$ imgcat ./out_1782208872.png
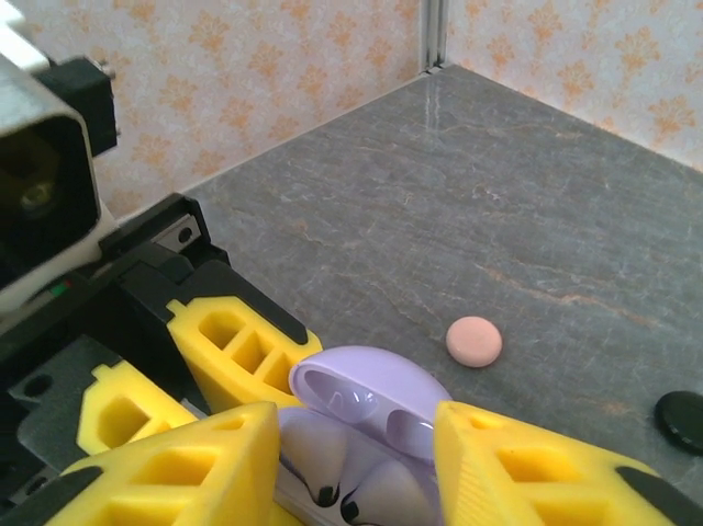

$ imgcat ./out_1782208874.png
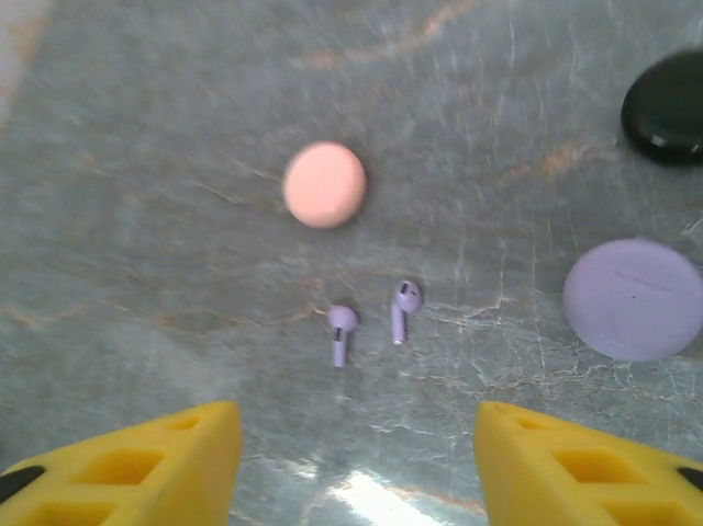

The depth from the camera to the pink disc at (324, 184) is 9.4 in.
